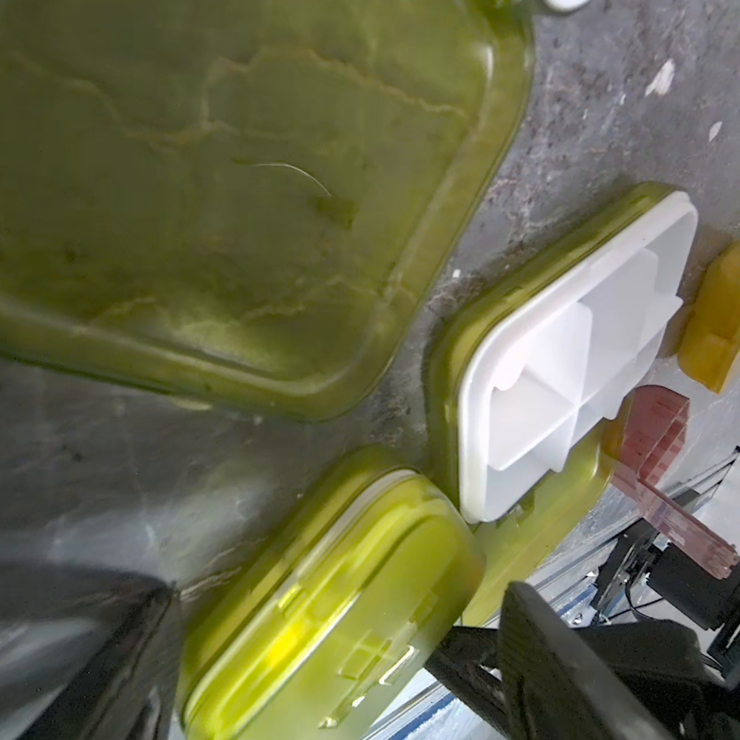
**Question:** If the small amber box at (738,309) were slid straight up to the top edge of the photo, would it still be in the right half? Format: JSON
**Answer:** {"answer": "yes"}

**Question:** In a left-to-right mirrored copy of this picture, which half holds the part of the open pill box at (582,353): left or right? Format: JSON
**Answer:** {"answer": "left"}

